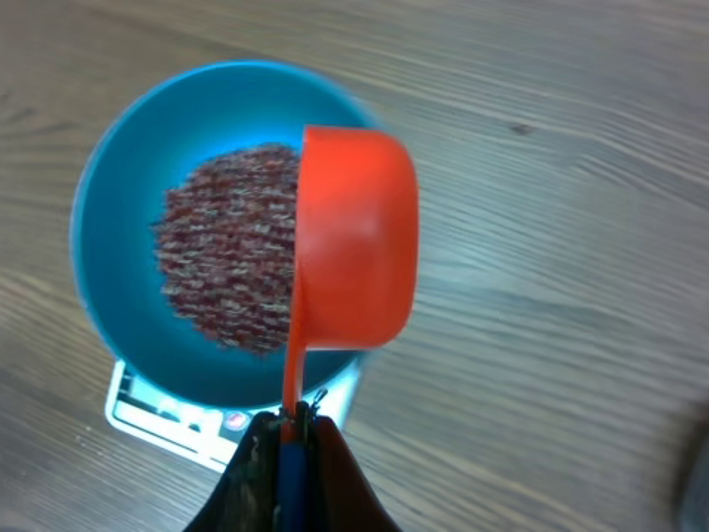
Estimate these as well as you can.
Q1. Of the surface at (93, 418) and the surface at (346, 449), which is a longer way from the camera?
A1. My answer is the surface at (93, 418).

